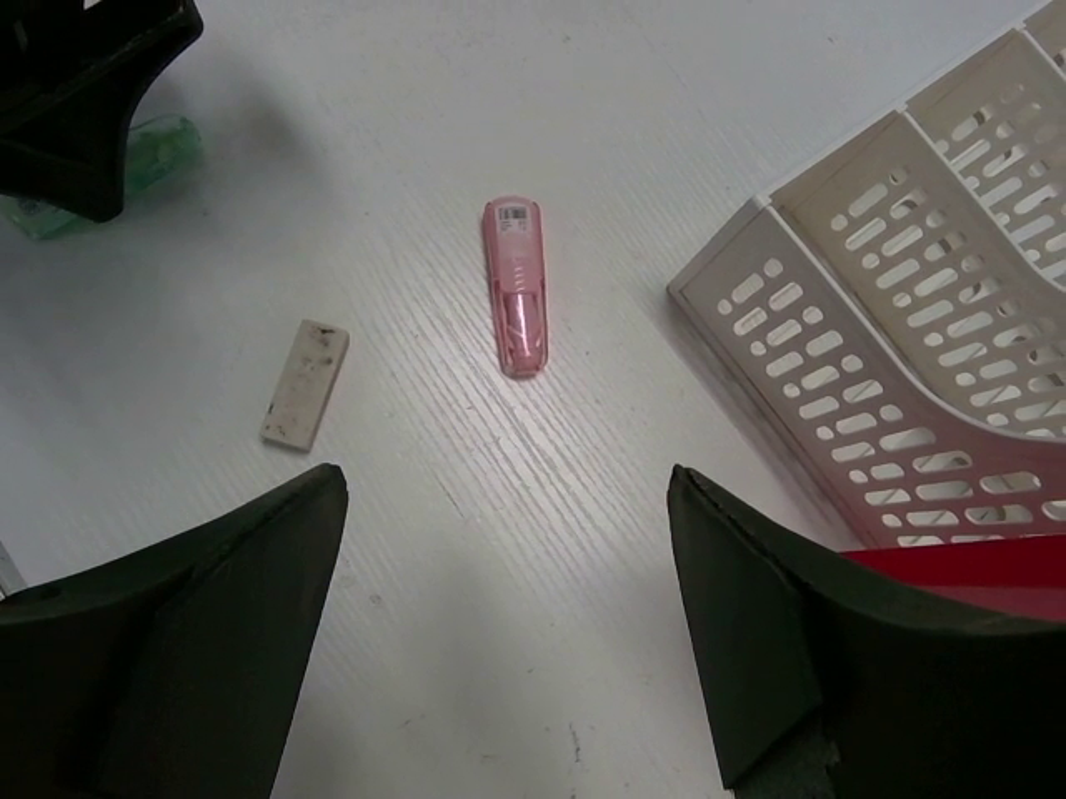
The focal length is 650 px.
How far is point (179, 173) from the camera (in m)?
0.30
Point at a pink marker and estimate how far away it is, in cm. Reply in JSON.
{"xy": [512, 217], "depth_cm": 30.4}
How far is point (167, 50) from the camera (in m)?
0.21
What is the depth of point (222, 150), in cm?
30.2
